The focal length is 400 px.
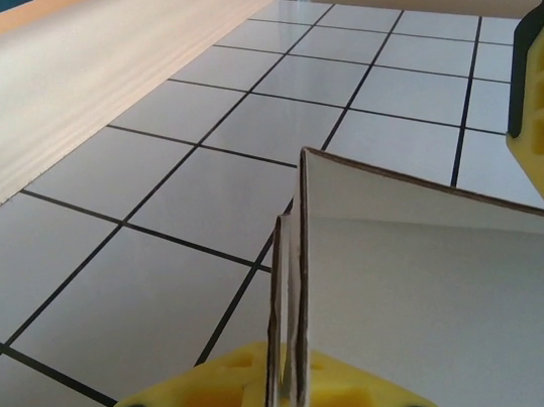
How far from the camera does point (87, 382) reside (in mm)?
187

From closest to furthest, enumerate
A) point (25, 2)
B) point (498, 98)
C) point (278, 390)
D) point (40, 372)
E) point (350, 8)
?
point (278, 390)
point (40, 372)
point (25, 2)
point (498, 98)
point (350, 8)

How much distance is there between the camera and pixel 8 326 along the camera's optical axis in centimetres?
21.1

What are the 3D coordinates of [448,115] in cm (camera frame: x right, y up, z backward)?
(15.5, 7.7, -35.6)

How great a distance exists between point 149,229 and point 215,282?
66mm

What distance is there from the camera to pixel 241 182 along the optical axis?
297mm

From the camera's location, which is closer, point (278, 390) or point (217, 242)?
point (278, 390)

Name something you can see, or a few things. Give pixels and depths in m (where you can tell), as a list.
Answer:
- wooden wall [66,89]: 0.319 m
- box wall [428,310]

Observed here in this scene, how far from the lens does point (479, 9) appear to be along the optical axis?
1.829 ft

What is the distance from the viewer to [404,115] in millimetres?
359

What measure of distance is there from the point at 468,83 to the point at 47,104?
0.382 m

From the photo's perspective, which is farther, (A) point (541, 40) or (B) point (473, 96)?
(B) point (473, 96)

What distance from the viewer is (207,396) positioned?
0.228 feet

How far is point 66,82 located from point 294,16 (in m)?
0.357

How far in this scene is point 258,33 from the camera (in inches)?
20.61

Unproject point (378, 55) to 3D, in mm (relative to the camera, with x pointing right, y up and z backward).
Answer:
(120, 166, -456)

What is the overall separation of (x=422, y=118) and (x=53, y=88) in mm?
305

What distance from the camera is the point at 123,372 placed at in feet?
0.624
